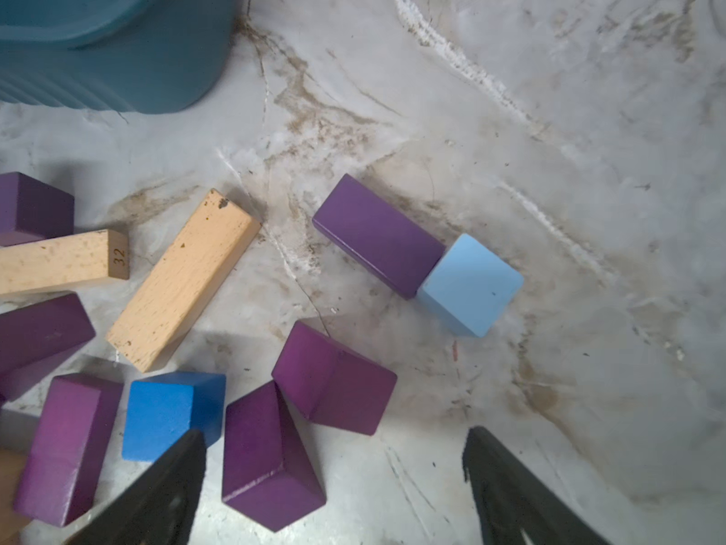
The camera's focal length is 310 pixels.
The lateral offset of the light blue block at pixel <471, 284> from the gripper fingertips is 2 inches to the right.
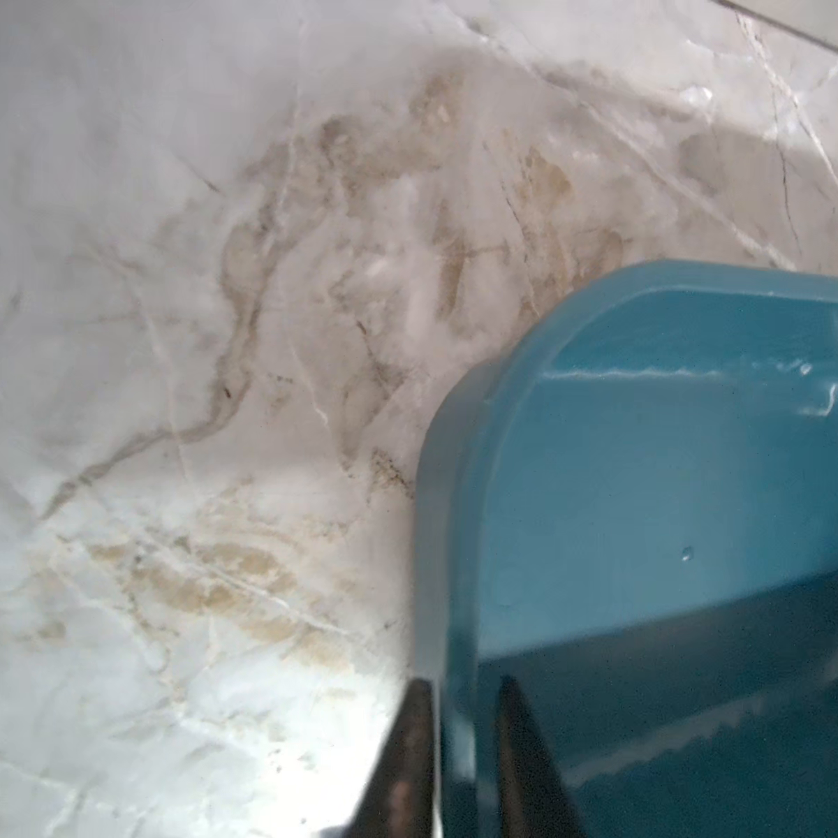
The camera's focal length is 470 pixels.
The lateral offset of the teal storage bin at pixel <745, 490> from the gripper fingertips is 4 inches to the right.
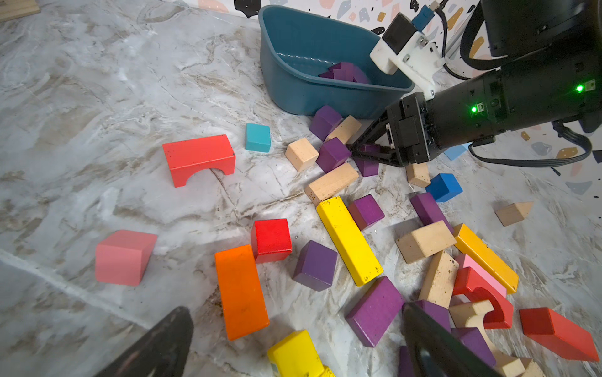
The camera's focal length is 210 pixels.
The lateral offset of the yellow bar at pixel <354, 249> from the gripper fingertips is 2 inches to the right.
